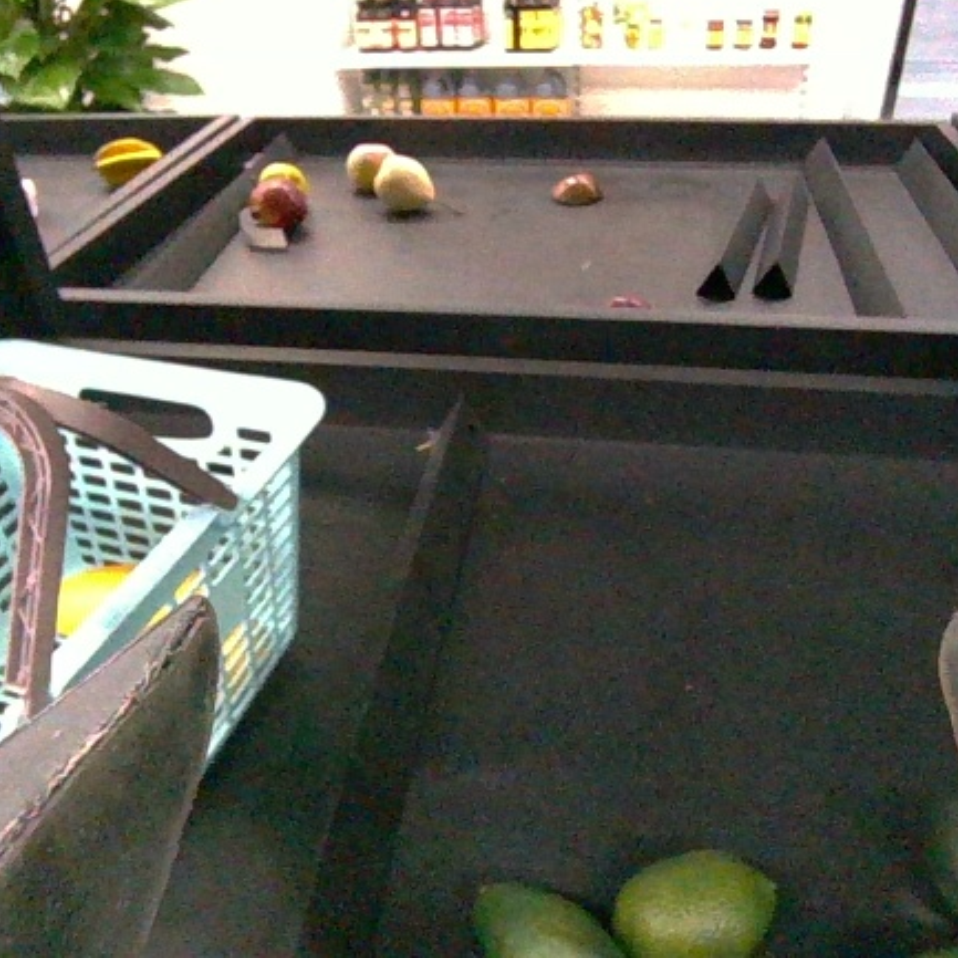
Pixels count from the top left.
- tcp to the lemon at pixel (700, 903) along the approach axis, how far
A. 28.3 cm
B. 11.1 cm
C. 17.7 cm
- C. 17.7 cm
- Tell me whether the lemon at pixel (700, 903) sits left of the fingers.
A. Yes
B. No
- B. No
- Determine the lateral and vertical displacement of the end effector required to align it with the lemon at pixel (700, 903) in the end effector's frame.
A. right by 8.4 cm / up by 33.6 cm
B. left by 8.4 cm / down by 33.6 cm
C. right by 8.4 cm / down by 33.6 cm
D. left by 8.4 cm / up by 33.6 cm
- C. right by 8.4 cm / down by 33.6 cm
